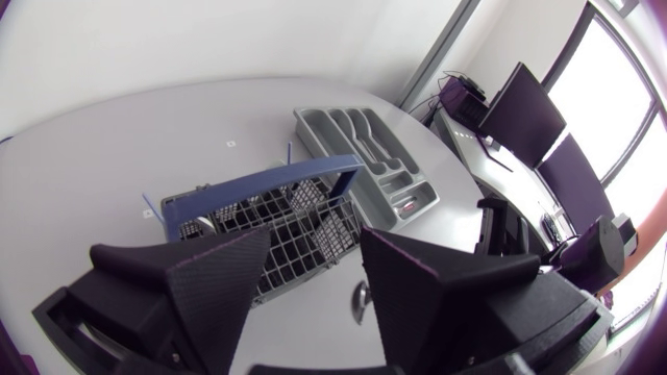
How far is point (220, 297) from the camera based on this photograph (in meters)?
0.06

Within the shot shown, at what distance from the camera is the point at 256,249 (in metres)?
0.09

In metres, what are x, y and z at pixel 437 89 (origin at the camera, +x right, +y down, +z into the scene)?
(0.757, -0.539, 1.383)

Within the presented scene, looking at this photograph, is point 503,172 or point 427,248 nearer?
point 427,248

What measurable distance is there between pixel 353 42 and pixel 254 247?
36.28 inches

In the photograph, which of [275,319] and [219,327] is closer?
[219,327]

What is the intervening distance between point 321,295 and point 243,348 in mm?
153

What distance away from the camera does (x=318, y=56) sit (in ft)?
2.61

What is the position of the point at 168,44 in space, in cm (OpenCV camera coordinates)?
(-39.2, -31.7, 43.9)

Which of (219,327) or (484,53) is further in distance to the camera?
(484,53)

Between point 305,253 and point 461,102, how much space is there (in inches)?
50.69

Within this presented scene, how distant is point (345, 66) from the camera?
3.016 feet

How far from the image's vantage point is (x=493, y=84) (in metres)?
1.60

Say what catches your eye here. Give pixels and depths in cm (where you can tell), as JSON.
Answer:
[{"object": "spoon", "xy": [359, 300], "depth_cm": 35.8}, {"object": "basket", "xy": [273, 225]}, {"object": "grey drawer organizer", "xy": [367, 157]}]

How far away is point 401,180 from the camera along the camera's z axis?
58.8 cm

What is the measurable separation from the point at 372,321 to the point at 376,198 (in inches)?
10.22

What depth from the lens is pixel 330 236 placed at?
0.949 feet

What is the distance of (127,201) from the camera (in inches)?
11.90
